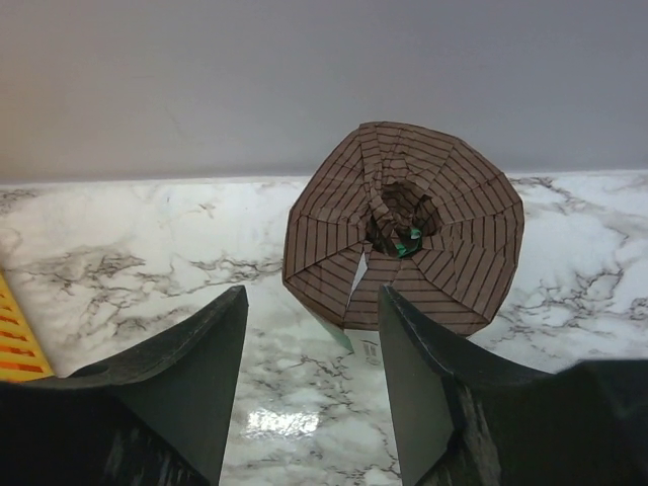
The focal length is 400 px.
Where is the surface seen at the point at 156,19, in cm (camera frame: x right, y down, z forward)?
(-9.2, -12.2, 21.2)

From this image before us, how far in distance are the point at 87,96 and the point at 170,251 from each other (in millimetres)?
124

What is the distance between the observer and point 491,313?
0.164 meters

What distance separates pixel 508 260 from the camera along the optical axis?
17.1 centimetres

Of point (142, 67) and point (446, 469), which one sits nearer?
point (446, 469)

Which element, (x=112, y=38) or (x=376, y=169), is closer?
(x=376, y=169)

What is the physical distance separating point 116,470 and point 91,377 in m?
0.017

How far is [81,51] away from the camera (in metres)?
0.234

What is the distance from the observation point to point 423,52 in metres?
0.221

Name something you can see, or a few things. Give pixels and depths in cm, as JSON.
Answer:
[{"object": "grey back wall", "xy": [304, 81], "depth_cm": 24.7}]

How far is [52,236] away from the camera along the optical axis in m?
0.342

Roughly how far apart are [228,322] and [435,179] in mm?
119

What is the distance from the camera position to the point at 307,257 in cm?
18.4

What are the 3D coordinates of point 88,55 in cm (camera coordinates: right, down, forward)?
(-14.4, -11.5, 23.7)

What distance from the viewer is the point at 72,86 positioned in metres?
0.262

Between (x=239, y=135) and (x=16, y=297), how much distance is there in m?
0.230

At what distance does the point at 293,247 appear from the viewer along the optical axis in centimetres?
18.7

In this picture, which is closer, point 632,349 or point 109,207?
point 632,349
